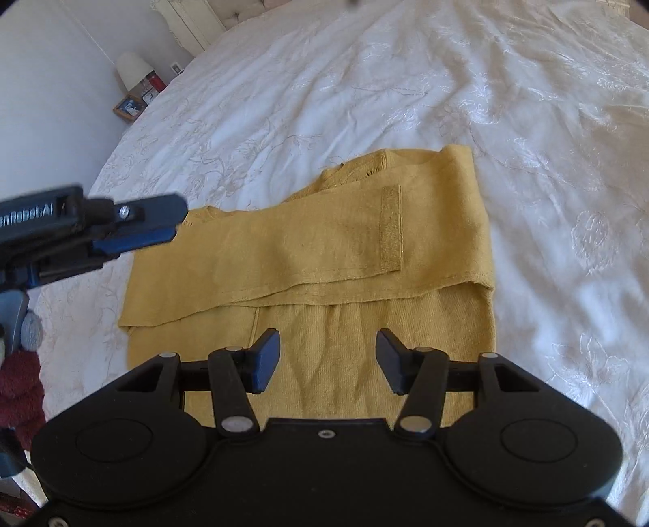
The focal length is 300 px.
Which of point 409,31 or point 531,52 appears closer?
point 531,52

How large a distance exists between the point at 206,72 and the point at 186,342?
96.8 centimetres

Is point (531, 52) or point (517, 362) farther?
point (531, 52)

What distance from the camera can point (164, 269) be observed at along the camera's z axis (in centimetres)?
36.6

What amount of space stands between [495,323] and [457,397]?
0.062 m

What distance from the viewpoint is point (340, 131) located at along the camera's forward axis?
35.5cm

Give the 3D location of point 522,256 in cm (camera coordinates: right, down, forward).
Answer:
(15.4, -0.8, 20.5)

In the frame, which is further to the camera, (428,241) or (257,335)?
(257,335)

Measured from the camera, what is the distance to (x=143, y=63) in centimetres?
127.0

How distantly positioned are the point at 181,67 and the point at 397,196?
1.958m

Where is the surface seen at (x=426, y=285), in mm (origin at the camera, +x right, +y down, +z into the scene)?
(75, 14, 223)

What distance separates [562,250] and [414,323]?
139 mm

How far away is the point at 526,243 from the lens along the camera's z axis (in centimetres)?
20.8

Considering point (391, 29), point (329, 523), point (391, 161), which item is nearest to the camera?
point (329, 523)

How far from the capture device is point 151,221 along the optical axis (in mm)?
126

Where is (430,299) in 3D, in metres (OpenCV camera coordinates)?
(0.077, 0.025, 0.219)

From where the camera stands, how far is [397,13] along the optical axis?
1.842 ft

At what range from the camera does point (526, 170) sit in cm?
23.3

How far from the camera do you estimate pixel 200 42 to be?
125.5 cm

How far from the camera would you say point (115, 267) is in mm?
442

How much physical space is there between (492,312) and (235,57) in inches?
40.54

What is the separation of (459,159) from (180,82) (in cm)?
113.3

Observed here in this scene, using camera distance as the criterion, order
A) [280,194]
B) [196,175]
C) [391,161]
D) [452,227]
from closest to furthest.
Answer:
1. [452,227]
2. [391,161]
3. [280,194]
4. [196,175]
